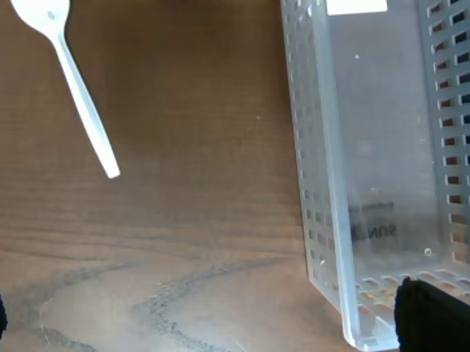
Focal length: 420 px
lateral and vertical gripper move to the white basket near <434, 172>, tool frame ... 17.7 cm to the right, then 7.6 cm down
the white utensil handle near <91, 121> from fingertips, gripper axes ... 7.1 cm to the left, then 3.5 cm down, then 20.0 cm forward
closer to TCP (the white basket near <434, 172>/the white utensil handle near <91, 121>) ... white utensil handle
